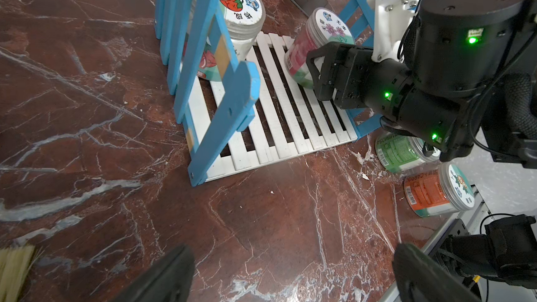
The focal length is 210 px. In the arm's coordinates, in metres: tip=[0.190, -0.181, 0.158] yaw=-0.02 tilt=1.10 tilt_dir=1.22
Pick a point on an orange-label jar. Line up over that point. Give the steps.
Orange-label jar: at (435, 191)
Where the gripper would land: (211, 262)
Offset right in the image ≈ 0.361 m
Offset up in the image ≈ 0.107 m
Image right, in the arm's axes = (cos(yaw), sin(yaw)) = (cos(-0.02), sin(-0.02)) = (1.000, -0.020)
Image up, in the arm's axes = (-sin(yaw), cos(yaw)) = (0.020, 1.000)
Move = offset right × image right + offset up × image up = 0.361 × (1.000, -0.020) + 0.107 × (0.020, 1.000) = (0.363, 0.100) m
New position = tip + move = (0.190, -0.181) + (0.363, 0.100) = (0.553, -0.081) m
Distance to move = √(0.363² + 0.100²) = 0.377 m
Already lined up (within 0.02 m)? 0.377 ≥ 0.02, so no
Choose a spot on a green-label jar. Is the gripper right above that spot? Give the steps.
Green-label jar: at (396, 150)
Where the gripper would land: (211, 262)
Offset right in the image ≈ 0.297 m
Offset up in the image ≈ 0.174 m
Image right, in the arm's axes = (cos(yaw), sin(yaw)) = (cos(-0.02), sin(-0.02)) = (1.000, -0.020)
Image up, in the arm's axes = (-sin(yaw), cos(yaw)) = (0.020, 1.000)
Move = offset right × image right + offset up × image up = 0.297 × (1.000, -0.020) + 0.174 × (0.020, 1.000) = (0.300, 0.168) m
New position = tip + move = (0.190, -0.181) + (0.300, 0.168) = (0.490, -0.013) m
Distance to move = √(0.300² + 0.168²) = 0.344 m
Lined up (within 0.02 m)? 0.344 ≥ 0.02, so no
